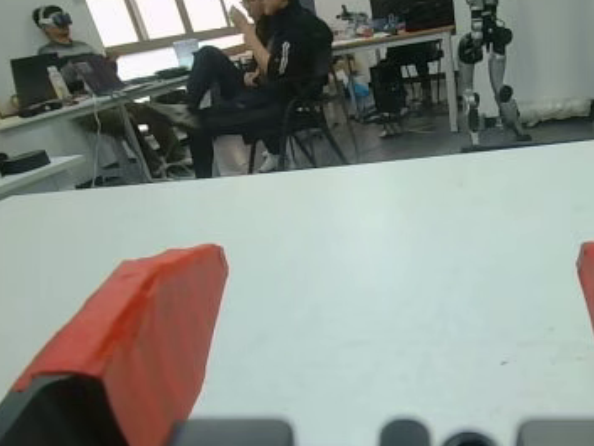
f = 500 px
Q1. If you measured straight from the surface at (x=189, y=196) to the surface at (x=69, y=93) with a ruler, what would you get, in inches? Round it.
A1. around 123 inches

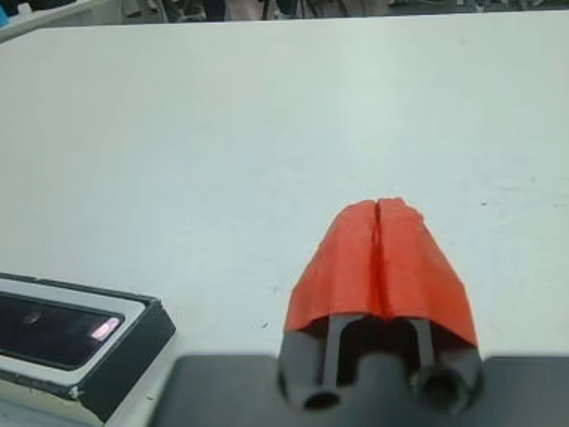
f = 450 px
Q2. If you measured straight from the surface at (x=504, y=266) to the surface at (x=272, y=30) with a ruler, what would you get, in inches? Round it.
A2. around 23 inches

